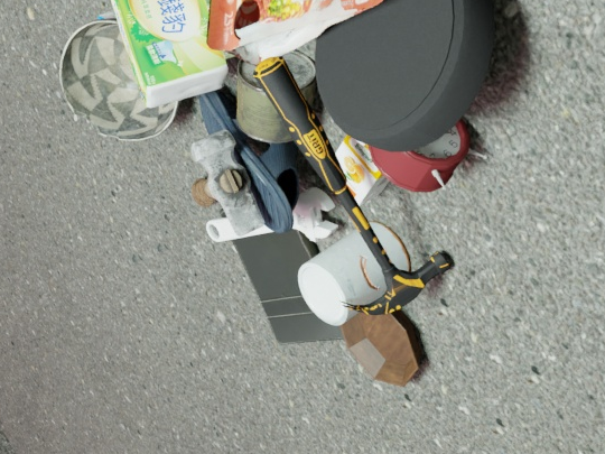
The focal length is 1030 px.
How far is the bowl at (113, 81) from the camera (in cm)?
141.0
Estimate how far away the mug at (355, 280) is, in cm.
118.6
